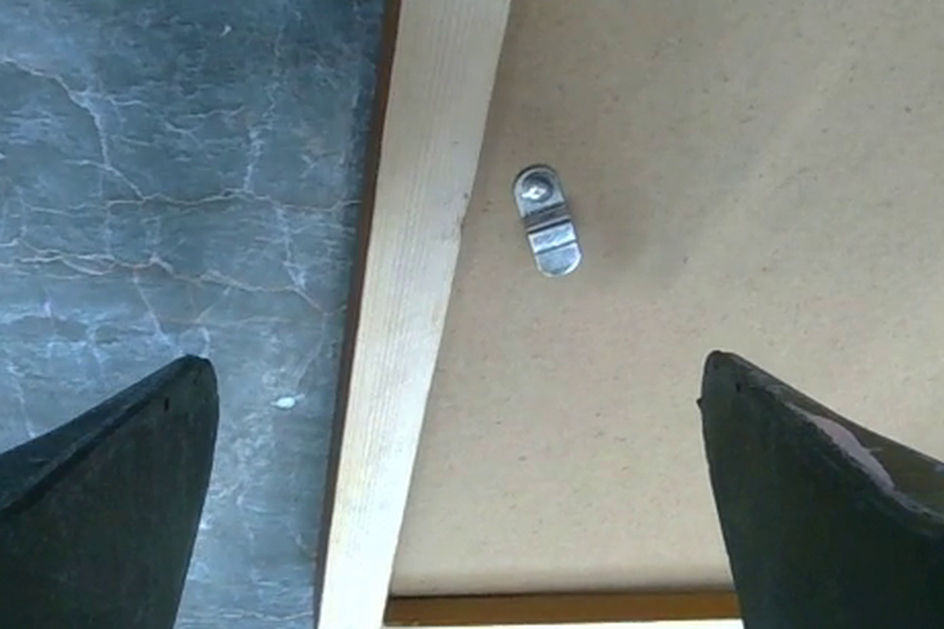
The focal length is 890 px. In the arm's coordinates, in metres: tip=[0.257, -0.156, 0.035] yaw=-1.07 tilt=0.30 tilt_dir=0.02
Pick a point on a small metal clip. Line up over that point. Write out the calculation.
Small metal clip: at (539, 193)
Where the gripper would land: (449, 349)
Offset right in the image ≈ 0.019 m
Offset up in the image ≈ 0.020 m
Image right, in the arm's axes = (cos(yaw), sin(yaw)) = (cos(-1.07), sin(-1.07)) = (0.480, -0.877)
Image up, in the arm's axes = (-sin(yaw), cos(yaw)) = (0.877, 0.480)
Move = offset right × image right + offset up × image up = 0.019 × (0.480, -0.877) + 0.020 × (0.877, 0.480) = (0.027, -0.007) m
Target = tip + move = (0.257, -0.156) + (0.027, -0.007) = (0.284, -0.163) m
Length of the move = √(0.027² + (-0.007)²) = 0.028 m
Lined up already (within 0.02 m)? 0.028 ≥ 0.02, so no
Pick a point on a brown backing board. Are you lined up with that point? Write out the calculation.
Brown backing board: at (908, 80)
Where the gripper would land: (449, 349)
Offset right in the image ≈ 0.085 m
Offset up in the image ≈ 0.037 m
Image right, in the arm's axes = (cos(yaw), sin(yaw)) = (cos(-1.07), sin(-1.07)) = (0.480, -0.877)
Image up, in the arm's axes = (-sin(yaw), cos(yaw)) = (0.877, 0.480)
Move = offset right × image right + offset up × image up = 0.085 × (0.480, -0.877) + 0.037 × (0.877, 0.480) = (0.073, -0.057) m
Target = tip + move = (0.257, -0.156) + (0.073, -0.057) = (0.330, -0.213) m
Length of the move = √(0.073² + (-0.057)²) = 0.093 m
Lined up (within 0.02 m)? 0.093 ≥ 0.02, so no
